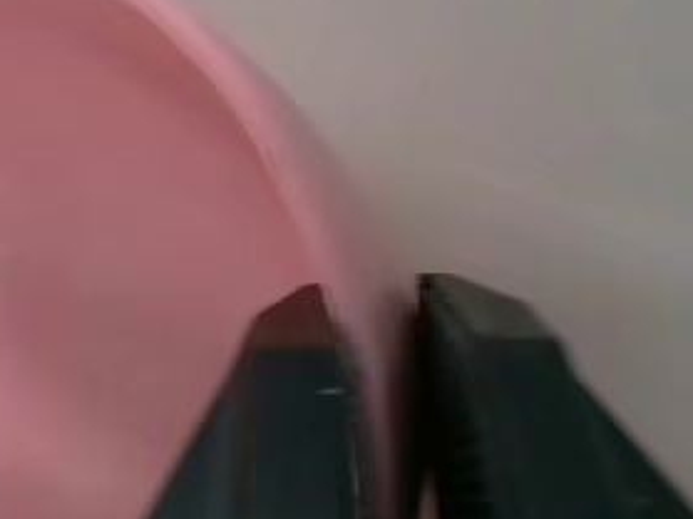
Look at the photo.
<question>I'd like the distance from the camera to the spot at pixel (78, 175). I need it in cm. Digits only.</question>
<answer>14.3</answer>
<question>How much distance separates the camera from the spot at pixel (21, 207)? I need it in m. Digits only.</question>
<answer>0.148</answer>
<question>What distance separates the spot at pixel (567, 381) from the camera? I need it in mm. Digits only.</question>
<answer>74</answer>
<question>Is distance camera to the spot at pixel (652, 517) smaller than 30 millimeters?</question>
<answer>no</answer>
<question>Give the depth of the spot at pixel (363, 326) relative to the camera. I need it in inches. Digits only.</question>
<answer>3.4</answer>
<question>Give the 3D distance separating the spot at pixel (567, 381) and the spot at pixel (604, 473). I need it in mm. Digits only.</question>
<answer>8</answer>
